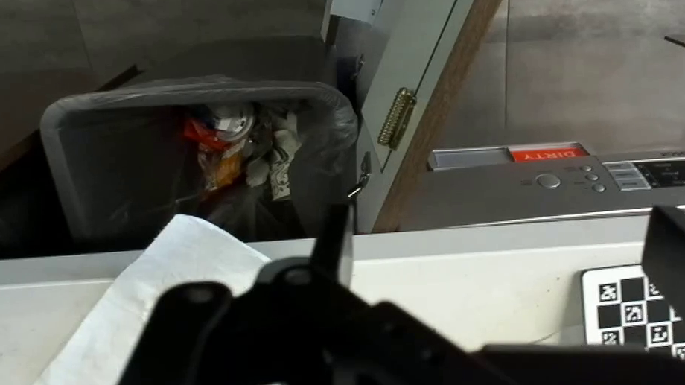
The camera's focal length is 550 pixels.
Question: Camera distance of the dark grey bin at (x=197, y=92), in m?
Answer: 0.695

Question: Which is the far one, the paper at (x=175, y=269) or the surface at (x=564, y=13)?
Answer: surface at (x=564, y=13)

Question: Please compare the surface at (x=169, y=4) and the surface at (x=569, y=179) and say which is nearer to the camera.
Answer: surface at (x=569, y=179)

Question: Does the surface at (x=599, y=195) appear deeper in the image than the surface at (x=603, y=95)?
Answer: nope

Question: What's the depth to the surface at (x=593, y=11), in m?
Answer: 1.182

